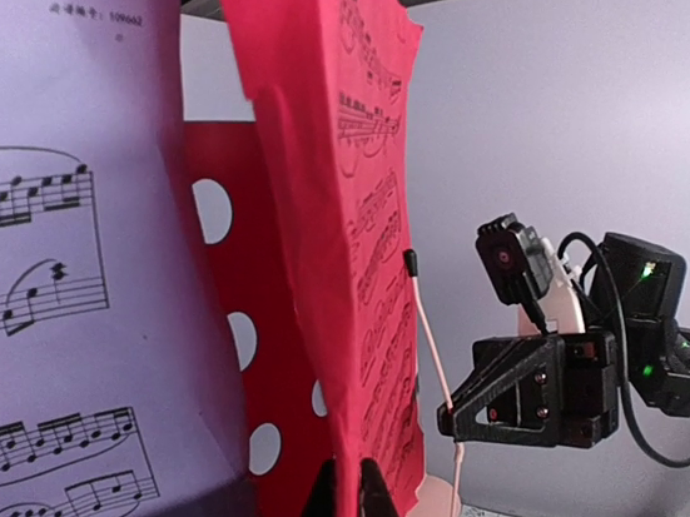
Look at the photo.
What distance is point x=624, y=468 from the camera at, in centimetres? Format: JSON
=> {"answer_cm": 59.1}
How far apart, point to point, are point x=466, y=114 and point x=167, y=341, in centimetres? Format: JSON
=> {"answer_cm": 64.6}
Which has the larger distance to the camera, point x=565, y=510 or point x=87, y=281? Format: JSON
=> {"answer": "point x=565, y=510"}
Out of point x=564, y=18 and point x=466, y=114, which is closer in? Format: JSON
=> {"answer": "point x=564, y=18"}
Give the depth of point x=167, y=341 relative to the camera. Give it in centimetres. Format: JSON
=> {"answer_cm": 8.4}
